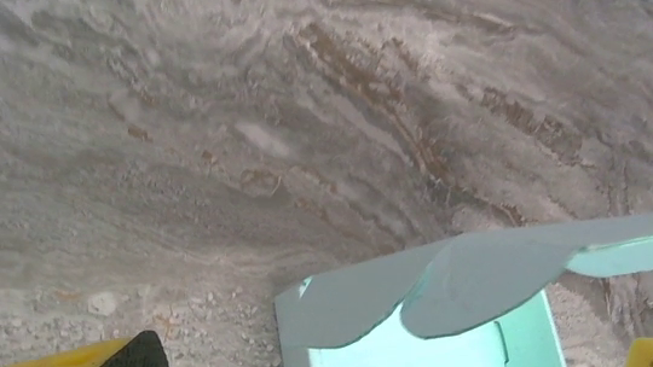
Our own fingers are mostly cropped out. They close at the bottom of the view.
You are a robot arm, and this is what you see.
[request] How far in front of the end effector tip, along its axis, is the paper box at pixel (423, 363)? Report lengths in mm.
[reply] 132 millimeters.
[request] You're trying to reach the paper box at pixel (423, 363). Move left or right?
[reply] Right.
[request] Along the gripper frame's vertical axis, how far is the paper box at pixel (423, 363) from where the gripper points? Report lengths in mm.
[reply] Down: 137 millimeters.
